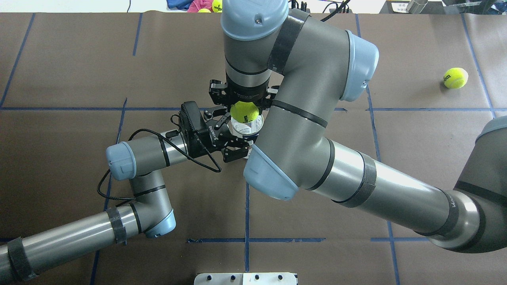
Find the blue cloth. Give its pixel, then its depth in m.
(183, 4), 1.173 m
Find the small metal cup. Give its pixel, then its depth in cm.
(413, 6), 107.7 cm
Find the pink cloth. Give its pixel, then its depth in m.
(196, 5), 1.155 m
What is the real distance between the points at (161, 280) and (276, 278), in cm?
29.9
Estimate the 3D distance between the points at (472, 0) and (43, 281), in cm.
181.6
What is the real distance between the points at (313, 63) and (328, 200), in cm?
56.1
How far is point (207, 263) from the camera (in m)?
0.736
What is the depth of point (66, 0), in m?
1.198
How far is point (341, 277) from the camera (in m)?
0.728
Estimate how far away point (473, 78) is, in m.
0.938
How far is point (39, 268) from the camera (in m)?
0.520
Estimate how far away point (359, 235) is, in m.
0.764
